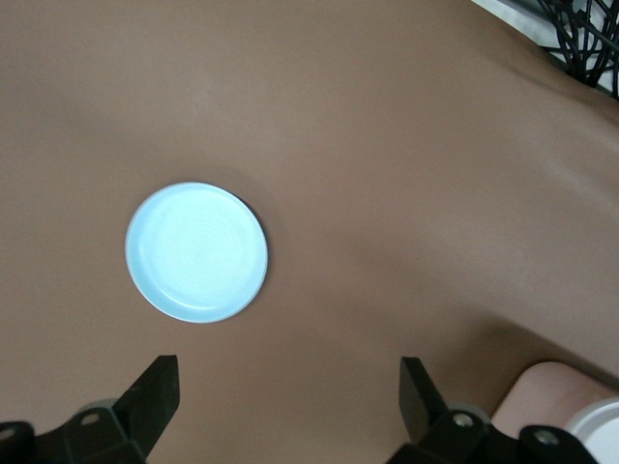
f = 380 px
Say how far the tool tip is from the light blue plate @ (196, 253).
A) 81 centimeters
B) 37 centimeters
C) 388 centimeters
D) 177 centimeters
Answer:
B
